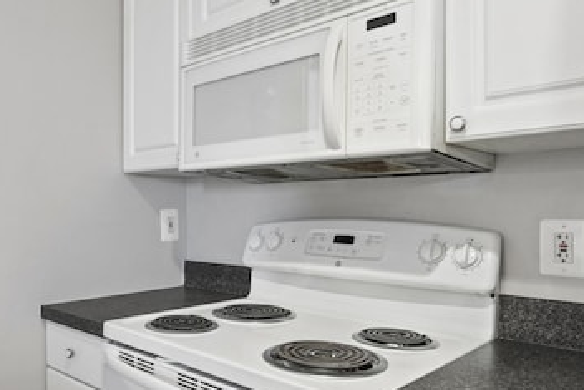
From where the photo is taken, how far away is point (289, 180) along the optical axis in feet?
6.09

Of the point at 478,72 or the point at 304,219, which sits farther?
the point at 304,219

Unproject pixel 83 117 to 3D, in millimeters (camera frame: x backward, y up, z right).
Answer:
(-1791, 292, -777)

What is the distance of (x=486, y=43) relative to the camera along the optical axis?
117 cm

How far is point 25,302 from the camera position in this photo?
1597mm

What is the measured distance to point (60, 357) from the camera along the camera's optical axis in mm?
1591

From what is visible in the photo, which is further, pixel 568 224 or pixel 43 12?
pixel 43 12

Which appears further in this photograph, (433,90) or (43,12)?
(43,12)

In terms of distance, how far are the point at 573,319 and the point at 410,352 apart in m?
0.40

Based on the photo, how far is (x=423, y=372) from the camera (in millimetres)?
1110

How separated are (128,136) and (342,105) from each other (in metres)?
0.95

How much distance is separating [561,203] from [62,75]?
158 centimetres

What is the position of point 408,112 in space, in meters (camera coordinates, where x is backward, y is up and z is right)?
(-1.20, 0.18, 0.25)

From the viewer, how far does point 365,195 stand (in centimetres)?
171

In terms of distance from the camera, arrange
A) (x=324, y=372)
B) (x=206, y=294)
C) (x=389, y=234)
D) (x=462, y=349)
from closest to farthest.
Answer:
(x=324, y=372) → (x=462, y=349) → (x=389, y=234) → (x=206, y=294)

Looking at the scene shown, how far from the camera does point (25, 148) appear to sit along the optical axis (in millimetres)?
1610

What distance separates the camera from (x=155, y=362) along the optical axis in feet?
4.06

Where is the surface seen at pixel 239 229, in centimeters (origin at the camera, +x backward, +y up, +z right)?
(-199, -14, -21)

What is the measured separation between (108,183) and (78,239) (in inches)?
9.8

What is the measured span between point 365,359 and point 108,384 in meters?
0.76

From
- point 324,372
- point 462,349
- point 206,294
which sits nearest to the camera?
point 324,372

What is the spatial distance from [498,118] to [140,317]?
109cm

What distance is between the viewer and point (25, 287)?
5.24 feet
